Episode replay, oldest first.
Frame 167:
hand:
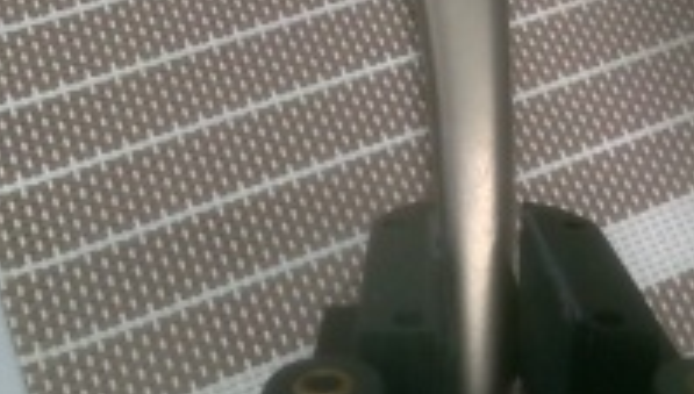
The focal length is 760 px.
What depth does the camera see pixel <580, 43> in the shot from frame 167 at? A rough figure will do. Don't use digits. five inches
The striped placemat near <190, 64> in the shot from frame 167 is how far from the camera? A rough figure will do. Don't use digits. five inches
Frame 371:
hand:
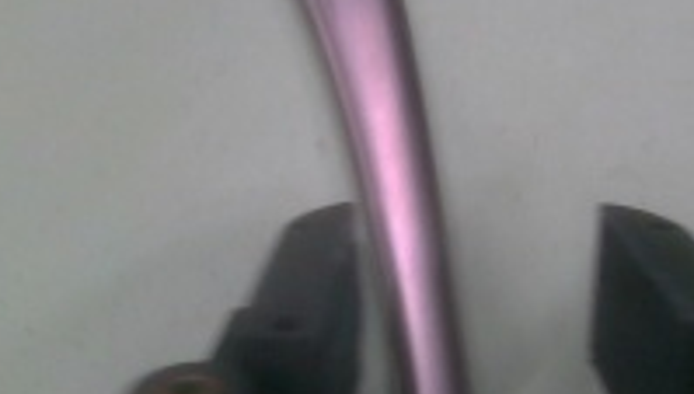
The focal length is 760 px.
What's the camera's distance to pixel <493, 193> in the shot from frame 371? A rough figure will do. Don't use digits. five inches
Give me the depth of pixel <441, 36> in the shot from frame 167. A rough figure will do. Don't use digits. four inches
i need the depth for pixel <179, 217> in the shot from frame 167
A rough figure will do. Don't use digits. four inches
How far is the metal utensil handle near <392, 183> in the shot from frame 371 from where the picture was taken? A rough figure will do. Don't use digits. four inches
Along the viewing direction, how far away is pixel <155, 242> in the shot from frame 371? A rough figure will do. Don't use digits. five inches
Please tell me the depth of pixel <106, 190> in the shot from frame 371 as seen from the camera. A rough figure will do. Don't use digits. five inches
